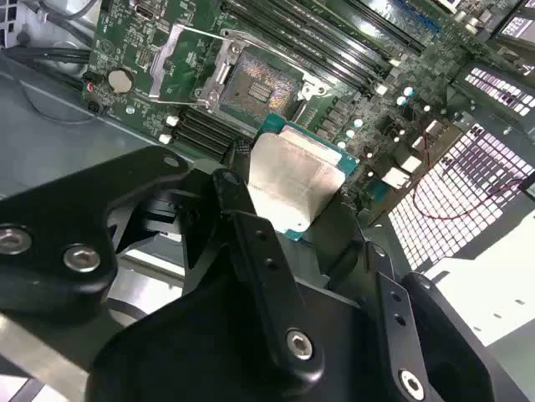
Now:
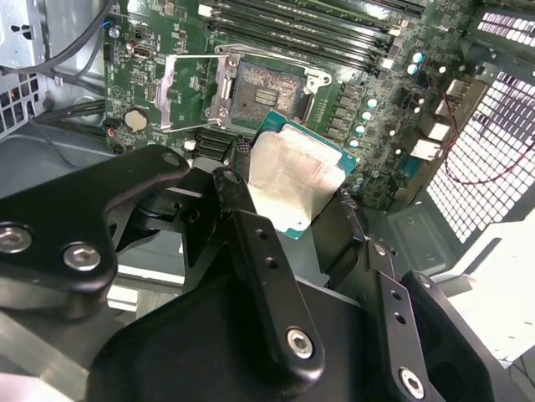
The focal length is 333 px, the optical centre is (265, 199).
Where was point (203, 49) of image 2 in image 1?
[209, 28]
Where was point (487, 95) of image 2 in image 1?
[460, 141]
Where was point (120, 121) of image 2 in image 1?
[102, 78]
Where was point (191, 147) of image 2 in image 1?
[173, 124]
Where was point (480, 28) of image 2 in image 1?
[467, 79]
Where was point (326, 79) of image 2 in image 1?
[321, 89]
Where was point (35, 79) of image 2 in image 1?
[14, 7]
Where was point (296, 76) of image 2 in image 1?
[294, 79]
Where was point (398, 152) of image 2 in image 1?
[370, 174]
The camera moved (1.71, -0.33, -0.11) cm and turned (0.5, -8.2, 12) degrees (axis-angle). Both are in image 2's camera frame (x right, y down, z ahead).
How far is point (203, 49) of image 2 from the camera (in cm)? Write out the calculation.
In image 1: (209, 28)
Lens distortion: small
With the camera's turn undone = (209, 28) rotated by (-0.5, 8.2, -12) degrees = (224, 45)
Parallax in x = 224 - 203 = 21 px
Pixels from centre = 224 - 265 = -41 px
Depth = (focal length * move right - pixels from centre * move ahead) / parallax = (333 * 1.71 - (-41) * (-0.11)) / 21 = (569.43 - 4.51) / 21 = 564.92 / 21 = 26.9 cm
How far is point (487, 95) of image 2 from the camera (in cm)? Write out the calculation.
In image 1: (460, 141)
Lens distortion: small
With the camera's turn undone = (460, 141) rotated by (-0.5, 8.2, -12) degrees = (511, 90)
Parallax in x = 511 - 487 = 24 px
Pixels from centre = 511 - 265 = 246 px
Depth = (focal length * move right - pixels from centre * move ahead) / parallax = (333 * 1.71 - 246 * (-0.11)) / 24 = (569.43 - (-27.06)) / 24 = 596.49 / 24 = 24.9 cm
